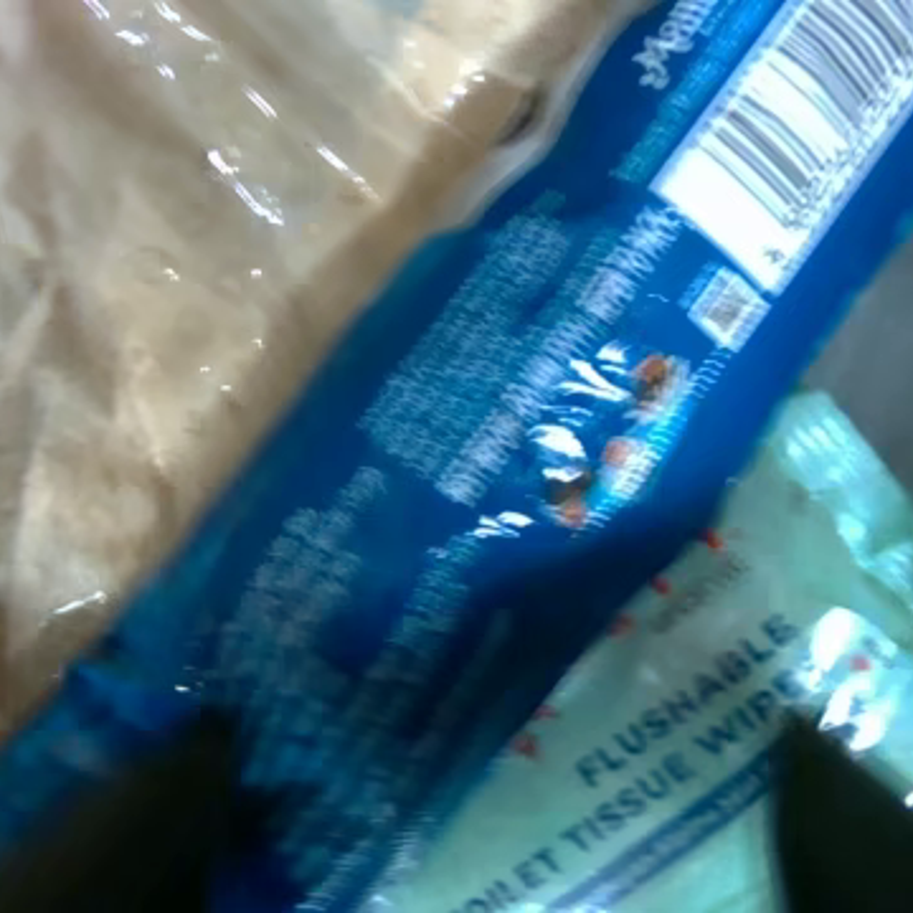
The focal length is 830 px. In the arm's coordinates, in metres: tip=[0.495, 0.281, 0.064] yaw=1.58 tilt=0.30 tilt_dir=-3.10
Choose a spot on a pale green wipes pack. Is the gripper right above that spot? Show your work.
Pale green wipes pack: at (792, 620)
Spot straight below the gripper: (479, 749)
Gap right in the image ≈ 0.031 m
Gap up in the image ≈ 0.019 m
Image right, in the arm's axes = (cos(yaw), sin(yaw)) = (cos(1.58), sin(1.58)) = (-0.009, 1.000)
Image up, in the arm's axes = (-sin(yaw), cos(yaw)) = (-1.000, -0.009)
Move = gap right × image right + gap up × image up = 0.031 × (-0.009, 1.000) + 0.019 × (-1.000, -0.009) = (-0.019, 0.031) m
Target = tip + move = (0.495, 0.281) + (-0.019, 0.031) = (0.476, 0.312) m
Distance to move = √((-0.019)² + 0.031²) = 0.036 m
Lined up (within 0.02 m)? 0.036 ≥ 0.02, so no
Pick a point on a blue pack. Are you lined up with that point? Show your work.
Blue pack: at (498, 460)
Spot straight below the gripper: (479, 749)
Gap right in the image ≈ 0.001 m
Gap up in the image ≈ 0.035 m
Image right, in the arm's axes = (cos(yaw), sin(yaw)) = (cos(1.58), sin(1.58)) = (-0.009, 1.000)
Image up, in the arm's axes = (-sin(yaw), cos(yaw)) = (-1.000, -0.009)
Move = gap right × image right + gap up × image up = 0.001 × (-0.009, 1.000) + 0.035 × (-1.000, -0.009) = (-0.035, 0.001) m
Target = tip + move = (0.495, 0.281) + (-0.035, 0.001) = (0.460, 0.282) m
Distance to move = √((-0.035)² + 0.001²) = 0.035 m
Lined up (within 0.02 m)? 0.035 ≥ 0.02, so no
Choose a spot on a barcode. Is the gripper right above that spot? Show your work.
Barcode: at (779, 148)
Spot straight below the gripper: (479, 749)
Gap right in the image ≈ 0.030 m
Gap up in the image ≈ 0.066 m
Image right, in the arm's axes = (cos(yaw), sin(yaw)) = (cos(1.58), sin(1.58)) = (-0.009, 1.000)
Image up, in the arm's axes = (-sin(yaw), cos(yaw)) = (-1.000, -0.009)
Move = gap right × image right + gap up × image up = 0.030 × (-0.009, 1.000) + 0.066 × (-1.000, -0.009) = (-0.066, 0.029) m
Target = tip + move = (0.495, 0.281) + (-0.066, 0.029) = (0.429, 0.310) m
Distance to move = √((-0.066)² + 0.029²) = 0.072 m
Lined up (within 0.02 m)? 0.072 ≥ 0.02, so no
